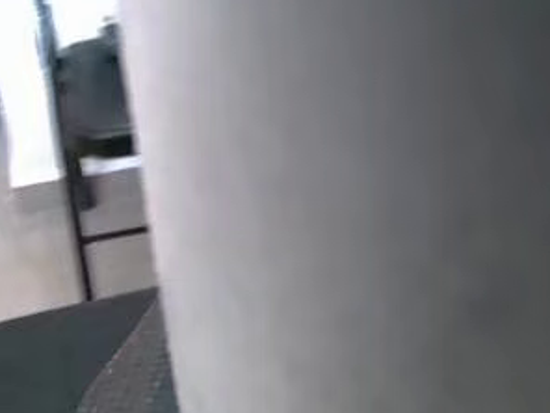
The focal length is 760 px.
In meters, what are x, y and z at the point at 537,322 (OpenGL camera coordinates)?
(0.018, -0.008, -0.050)

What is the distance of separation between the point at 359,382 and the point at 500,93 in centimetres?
2.4

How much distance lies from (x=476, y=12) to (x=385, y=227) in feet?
0.051

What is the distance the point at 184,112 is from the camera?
0.181 feet

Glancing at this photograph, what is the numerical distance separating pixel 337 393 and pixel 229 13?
0.094ft

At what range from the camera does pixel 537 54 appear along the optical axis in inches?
1.68

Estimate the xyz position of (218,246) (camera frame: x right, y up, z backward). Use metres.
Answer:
(-0.004, -0.003, -0.058)

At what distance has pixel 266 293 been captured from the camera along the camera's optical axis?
56mm

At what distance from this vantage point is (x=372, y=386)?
56mm

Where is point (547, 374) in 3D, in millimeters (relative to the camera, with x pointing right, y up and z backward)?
(19, -12, -52)

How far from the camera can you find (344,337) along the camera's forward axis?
0.055m

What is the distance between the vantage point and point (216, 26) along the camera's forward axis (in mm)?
50

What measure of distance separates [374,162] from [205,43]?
0.046 ft

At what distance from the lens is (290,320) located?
5.6 cm

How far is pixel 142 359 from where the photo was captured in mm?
74

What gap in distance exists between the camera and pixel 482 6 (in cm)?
4.2
